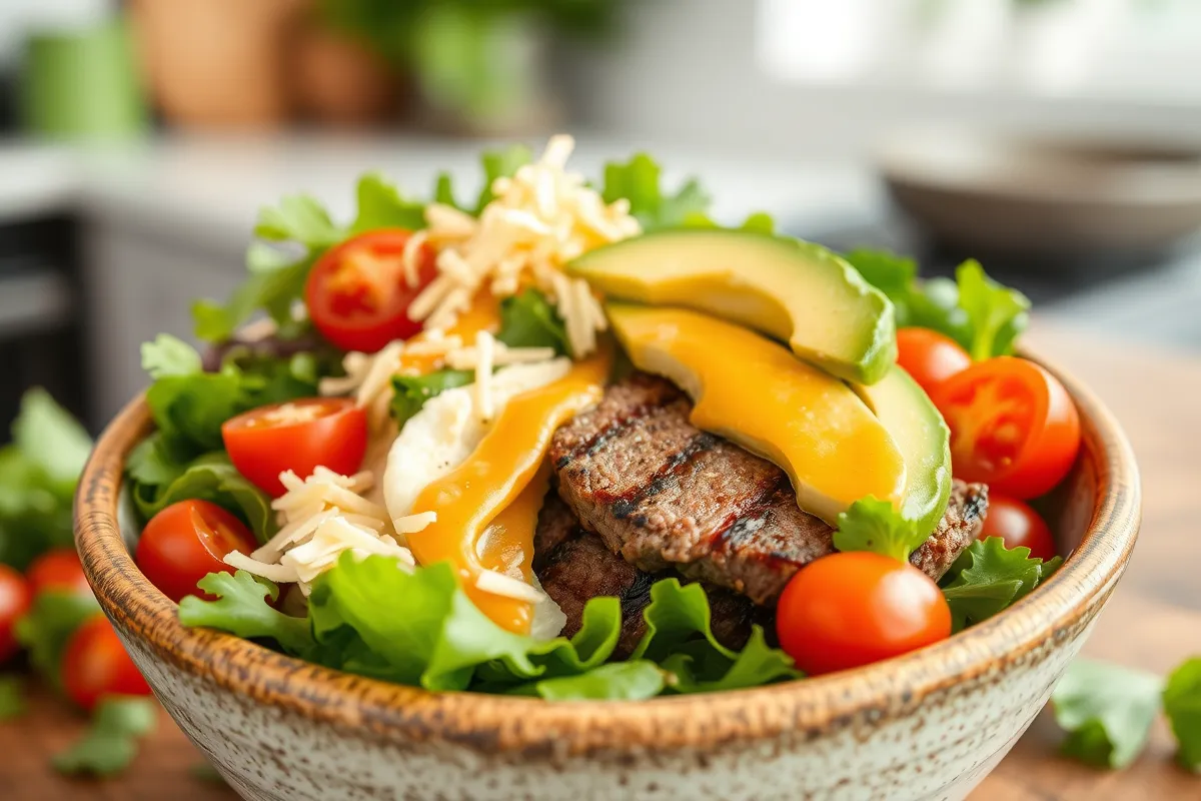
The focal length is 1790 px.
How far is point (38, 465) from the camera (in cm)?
51.1
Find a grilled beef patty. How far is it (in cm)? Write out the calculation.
Location: (705, 498)
Edges: (550, 451), (947, 566)
Size in pixels = √((947 − 550)² + (566 − 451)²) = 413 px
True size ≈ 8.2 cm
Distance from the camera = focal length × true size / size in pixels = 1790 × 8.2 / 413 = 35.5 cm
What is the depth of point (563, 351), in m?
0.419
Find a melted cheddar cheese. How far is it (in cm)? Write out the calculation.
Location: (502, 489)
Edges: (458, 576), (603, 349)
Size in pixels = √((603 − 458)² + (576 − 349)²) = 269 px
True size ≈ 5.4 cm
Distance from the camera = focal length × true size / size in pixels = 1790 × 5.4 / 269 = 35.9 cm
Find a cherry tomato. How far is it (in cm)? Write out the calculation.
Location: (858, 612)
Edges: (776, 622), (945, 601)
Size in pixels = √((945 − 776)² + (622 − 601)²) = 170 px
True size ≈ 3.1 cm
Distance from the camera = focal length × true size / size in pixels = 1790 × 3.1 / 170 = 32.6 cm
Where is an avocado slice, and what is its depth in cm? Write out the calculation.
Location: (757, 290)
Edges: (578, 257), (894, 331)
Size in pixels = √((894 − 578)² + (331 − 257)²) = 325 px
True size ≈ 7.0 cm
Distance from the camera = focal length × true size / size in pixels = 1790 × 7.0 / 325 = 38.6 cm
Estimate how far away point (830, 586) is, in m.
0.325
